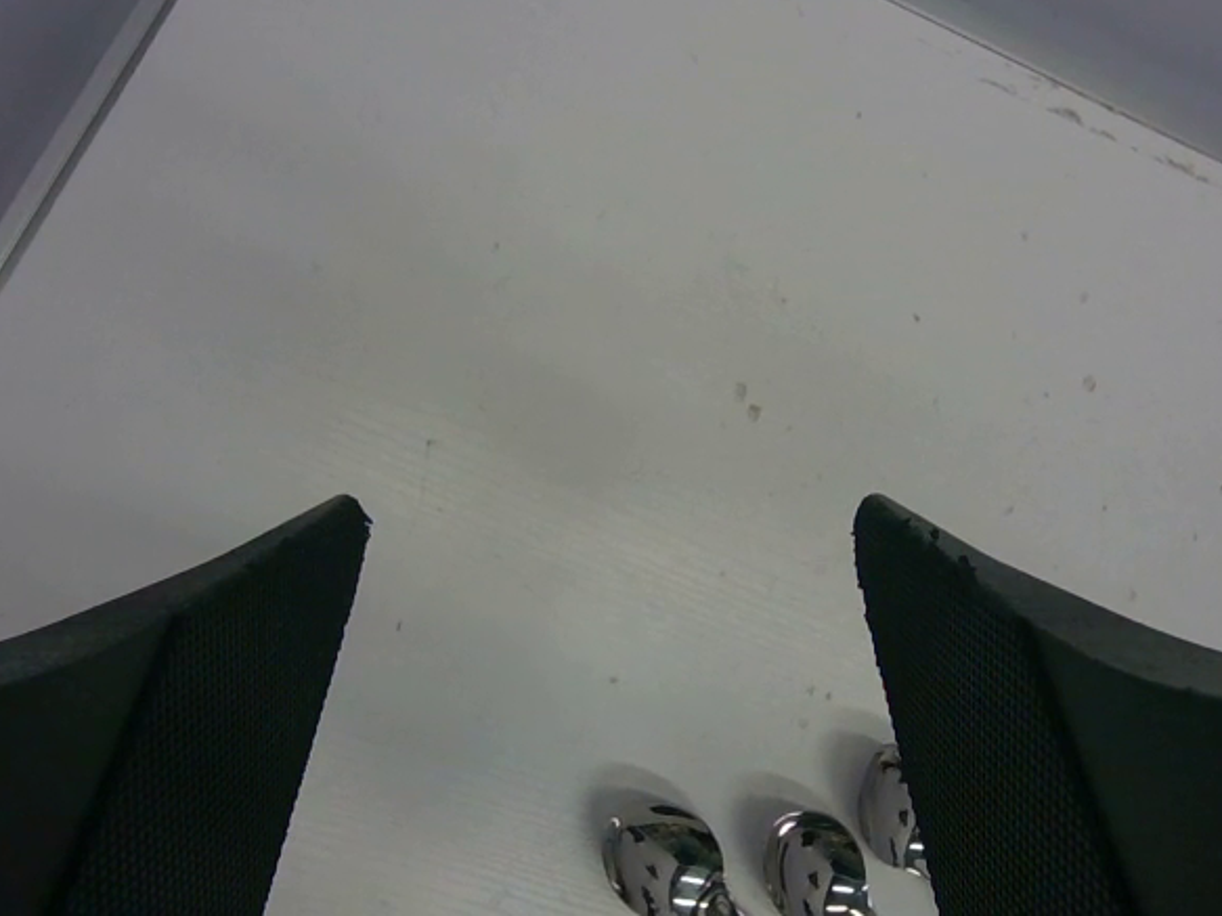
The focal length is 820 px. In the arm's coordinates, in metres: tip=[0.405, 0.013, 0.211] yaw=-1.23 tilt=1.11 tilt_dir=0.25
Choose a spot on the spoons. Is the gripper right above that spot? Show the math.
Spoons: at (810, 858)
Spot straight below the gripper: (526, 600)
Error right in the picture ≈ 0.110 m
Error up in the picture ≈ -0.097 m
Picture right, in the arm's axes = (cos(yaw), sin(yaw)) = (cos(-1.23), sin(-1.23)) = (0.334, -0.942)
Picture up, in the arm's axes = (-sin(yaw), cos(yaw)) = (0.942, 0.334)
Move = error right × picture right + error up × picture up = 0.110 × (0.334, -0.942) + (-0.097) × (0.942, 0.334) = (-0.055, -0.136) m
Goal = tip + move = (0.405, 0.013) + (-0.055, -0.136) = (0.350, -0.123) m
Distance to move = √((-0.055)² + (-0.136)²) = 0.147 m
Lined up (within 0.02 m)? 0.147 ≥ 0.02, so no
